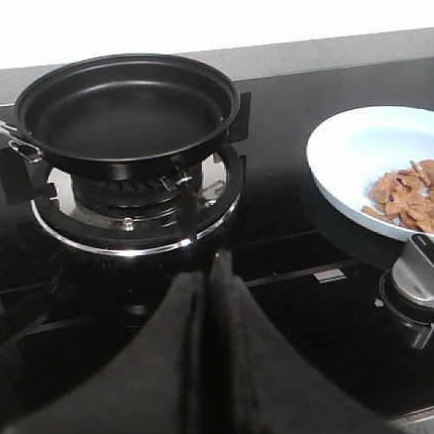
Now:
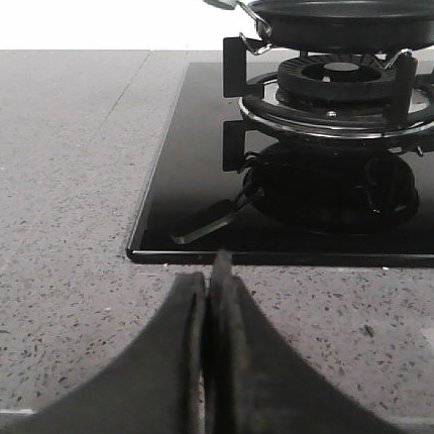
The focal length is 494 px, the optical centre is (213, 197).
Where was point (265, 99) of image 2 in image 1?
[59, 196]
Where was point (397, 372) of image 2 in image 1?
out of view
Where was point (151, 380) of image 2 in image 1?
on the gripper
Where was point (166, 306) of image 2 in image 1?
on the gripper
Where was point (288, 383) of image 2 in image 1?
on the gripper
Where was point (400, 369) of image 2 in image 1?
out of view
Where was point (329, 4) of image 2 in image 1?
[116, 66]
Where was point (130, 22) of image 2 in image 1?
out of view
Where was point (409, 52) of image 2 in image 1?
[189, 178]
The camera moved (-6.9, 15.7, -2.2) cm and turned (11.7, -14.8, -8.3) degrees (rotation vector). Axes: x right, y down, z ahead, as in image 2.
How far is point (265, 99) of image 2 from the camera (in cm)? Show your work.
In image 1: (59, 196)
Lens distortion: small
Corrected for the turn = (59, 196) rotated by (-11.7, 14.8, 8.3) degrees = (184, 283)
Parallax in y = 283 - 99 = 184 px
Pixels from centre = 283 - 197 = 86 px
Depth = (focal length * move down - pixels from centre * move ahead) / parallax = (494 * 15.7 - 86 * (-2.2)) / 184 = (7755.8 - (-189.2)) / 184 = 7945 / 184 = 43.2 cm
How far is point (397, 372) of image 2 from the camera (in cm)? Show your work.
In image 1: out of view, so can't triangulate
Depth by eye: about 18.3 cm
